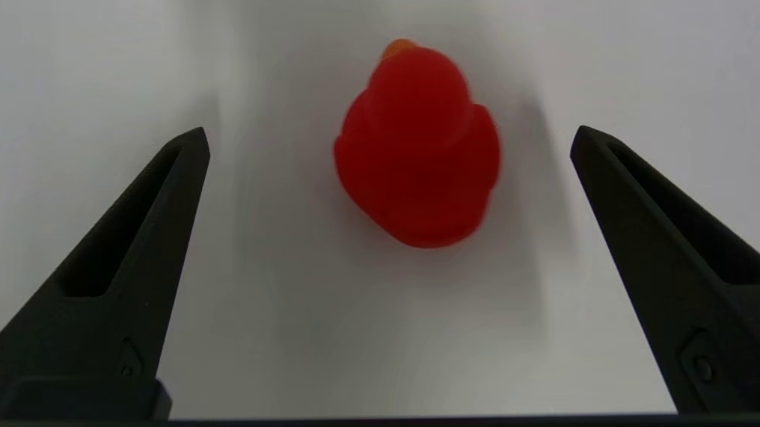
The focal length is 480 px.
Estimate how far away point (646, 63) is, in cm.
16.1
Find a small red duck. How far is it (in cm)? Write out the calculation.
Pixel: (417, 149)
Edge pixels: (377, 225), (467, 84)
Apparent span = √((467 − 377)² + (225 − 84)²) = 167 px
True span ≈ 4.4 cm
Distance = focal length × true span / apparent span = 480 × 4.4 / 167 = 12.6 cm
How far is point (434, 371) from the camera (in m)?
0.137
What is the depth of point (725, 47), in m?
0.163
